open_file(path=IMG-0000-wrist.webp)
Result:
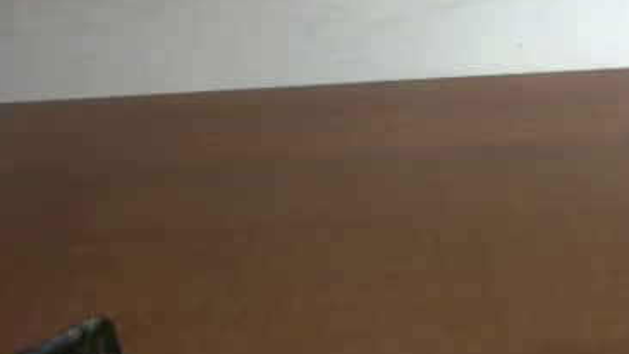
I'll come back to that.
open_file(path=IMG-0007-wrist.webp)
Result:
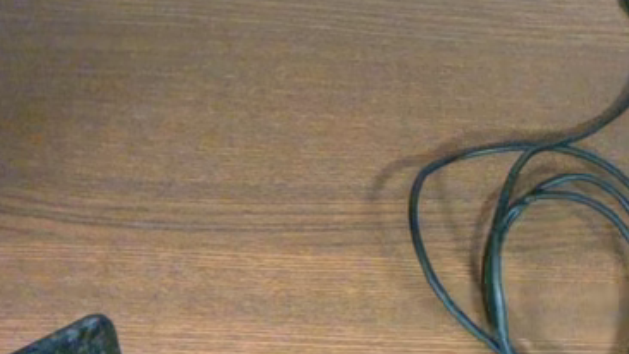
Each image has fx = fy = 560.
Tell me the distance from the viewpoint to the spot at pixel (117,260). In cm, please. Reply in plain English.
The spot at pixel (117,260) sits 38.1 cm from the camera.
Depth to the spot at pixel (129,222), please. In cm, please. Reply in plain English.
In this image, the depth of the spot at pixel (129,222) is roughly 39.0 cm.
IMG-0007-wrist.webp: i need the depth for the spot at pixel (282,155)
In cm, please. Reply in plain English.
Along the camera's viewing axis, the spot at pixel (282,155) is 40.1 cm out.
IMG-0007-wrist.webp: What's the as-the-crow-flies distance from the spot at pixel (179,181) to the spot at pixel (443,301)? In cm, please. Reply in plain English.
The 3D distance between the spot at pixel (179,181) and the spot at pixel (443,301) comes to 19.5 cm.
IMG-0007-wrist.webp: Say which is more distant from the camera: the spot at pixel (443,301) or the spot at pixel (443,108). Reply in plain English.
Ranking the spot at pixel (443,301) and the spot at pixel (443,108) by depth, the farther comes out as the spot at pixel (443,108).
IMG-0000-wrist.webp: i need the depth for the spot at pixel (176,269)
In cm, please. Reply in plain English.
The spot at pixel (176,269) sits 39.5 cm from the camera.
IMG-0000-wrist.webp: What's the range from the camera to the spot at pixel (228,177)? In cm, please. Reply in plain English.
Measured from the camera, the spot at pixel (228,177) is 48.7 cm away.
